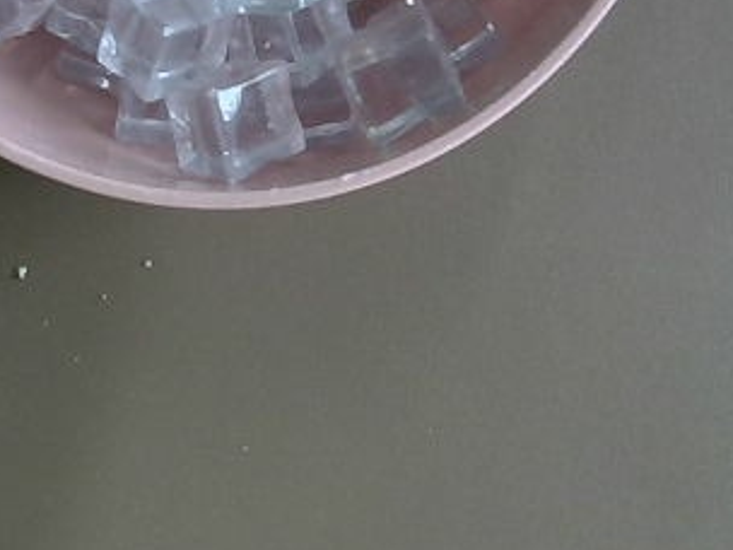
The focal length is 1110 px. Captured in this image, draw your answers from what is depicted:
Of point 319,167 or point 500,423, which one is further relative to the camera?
point 500,423

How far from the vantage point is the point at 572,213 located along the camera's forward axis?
13.19 inches

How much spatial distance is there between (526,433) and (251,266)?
0.312 feet

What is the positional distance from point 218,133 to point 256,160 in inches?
0.45

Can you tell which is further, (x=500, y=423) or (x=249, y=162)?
(x=500, y=423)

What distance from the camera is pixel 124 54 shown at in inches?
9.80

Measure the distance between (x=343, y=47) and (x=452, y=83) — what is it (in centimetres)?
2.7

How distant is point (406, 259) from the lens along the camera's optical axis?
332mm

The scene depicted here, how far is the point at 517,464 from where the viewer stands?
1.111 ft

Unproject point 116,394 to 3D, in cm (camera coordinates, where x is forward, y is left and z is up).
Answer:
(32.7, 7.4, -3.6)

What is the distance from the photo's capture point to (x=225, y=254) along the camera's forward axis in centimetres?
32.8

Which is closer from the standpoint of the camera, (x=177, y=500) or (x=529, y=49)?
(x=529, y=49)

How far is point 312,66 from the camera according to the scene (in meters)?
0.26

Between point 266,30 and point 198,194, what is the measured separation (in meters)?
0.04

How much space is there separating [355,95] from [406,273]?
0.286 ft

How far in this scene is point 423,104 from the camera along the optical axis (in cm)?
25.1

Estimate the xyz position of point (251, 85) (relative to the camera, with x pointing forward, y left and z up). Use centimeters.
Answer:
(24.6, 2.6, 4.2)

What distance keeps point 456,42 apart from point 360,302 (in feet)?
0.33

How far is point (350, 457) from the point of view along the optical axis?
1.097 feet

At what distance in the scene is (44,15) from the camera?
10.69 inches

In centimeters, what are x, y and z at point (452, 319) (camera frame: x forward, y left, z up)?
(33.4, -2.5, -1.3)
